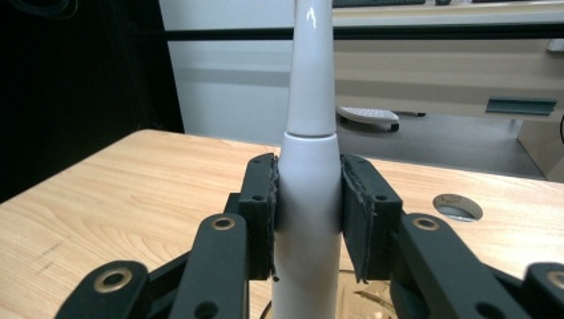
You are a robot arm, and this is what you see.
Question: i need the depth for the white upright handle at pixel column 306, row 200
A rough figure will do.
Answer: I'd estimate 0.09 m.

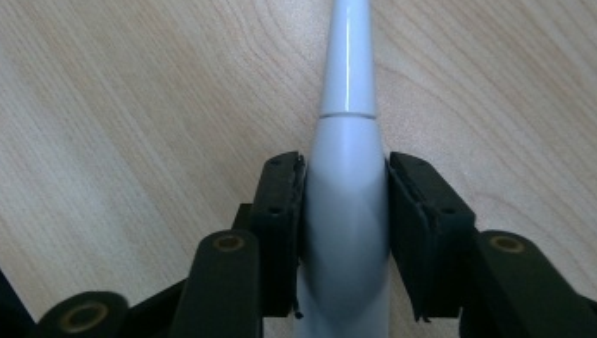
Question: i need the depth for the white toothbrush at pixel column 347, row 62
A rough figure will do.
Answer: I'd estimate 0.09 m.

